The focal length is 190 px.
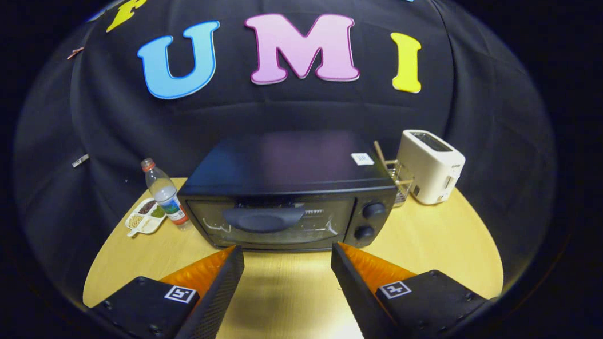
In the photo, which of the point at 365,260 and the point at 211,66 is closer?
the point at 365,260

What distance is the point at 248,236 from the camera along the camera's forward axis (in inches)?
11.30

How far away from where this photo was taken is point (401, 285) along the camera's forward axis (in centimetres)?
6.5

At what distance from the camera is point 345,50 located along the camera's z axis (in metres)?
0.485

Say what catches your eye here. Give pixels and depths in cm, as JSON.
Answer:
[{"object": "broad dark handle", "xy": [264, 219], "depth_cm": 23.4}, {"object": "pale wooden table", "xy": [288, 303], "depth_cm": 24.2}]

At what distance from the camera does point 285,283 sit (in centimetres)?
27.7

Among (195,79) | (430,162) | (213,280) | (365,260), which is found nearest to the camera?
(213,280)

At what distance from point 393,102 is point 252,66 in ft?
1.713

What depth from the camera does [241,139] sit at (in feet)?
1.296

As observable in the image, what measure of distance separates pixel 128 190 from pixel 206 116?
54.0 cm

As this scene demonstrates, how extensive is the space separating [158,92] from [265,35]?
1.356 feet

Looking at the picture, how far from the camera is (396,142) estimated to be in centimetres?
72.3

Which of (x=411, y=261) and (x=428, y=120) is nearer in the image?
(x=411, y=261)

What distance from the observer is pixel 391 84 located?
1.879 ft

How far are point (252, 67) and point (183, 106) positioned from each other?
271mm

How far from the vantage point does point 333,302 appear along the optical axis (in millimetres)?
242

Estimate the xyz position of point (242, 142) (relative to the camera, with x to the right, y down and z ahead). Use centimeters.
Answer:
(-12.5, -6.8, 38.5)

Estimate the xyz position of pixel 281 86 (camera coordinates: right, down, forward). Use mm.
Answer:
(-58, -301, 537)
